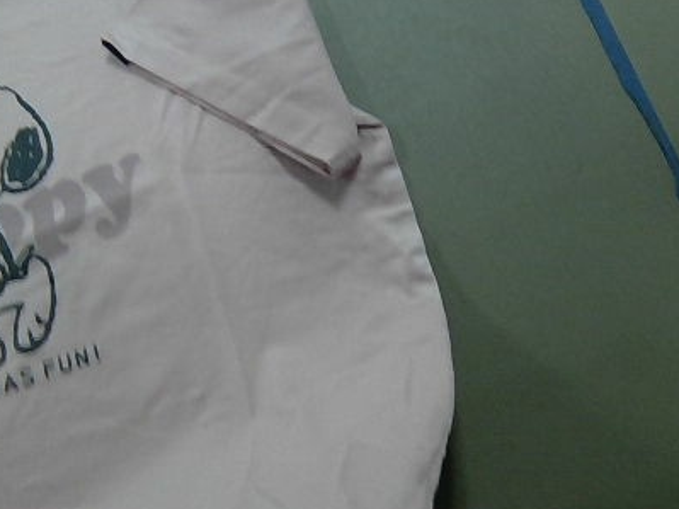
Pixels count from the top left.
**Question:** Give the depth of the point at (302, 217) relative to the camera.
**Answer:** roughly 0.438 m

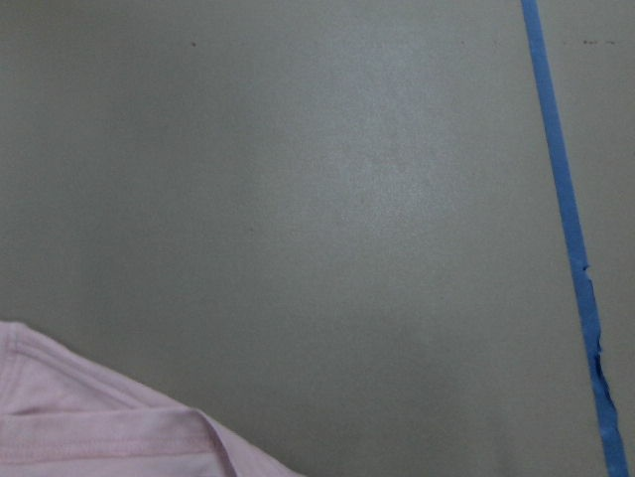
**Question:** Give the depth of the point at (455, 98) relative to the camera.
**Answer:** roughly 0.277 m

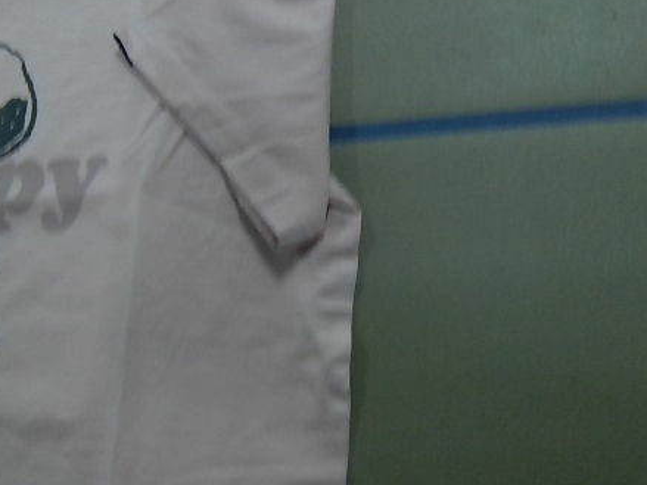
**Question:** Give the depth of the point at (360, 482) relative to the camera.
**Answer:** roughly 0.303 m

